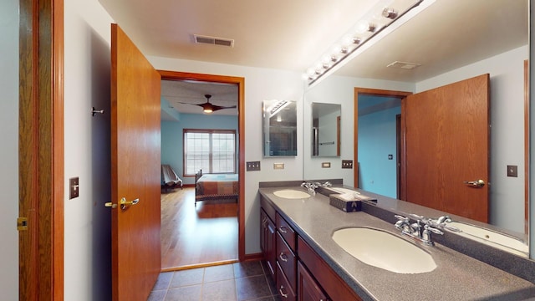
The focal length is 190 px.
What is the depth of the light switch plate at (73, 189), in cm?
104.5
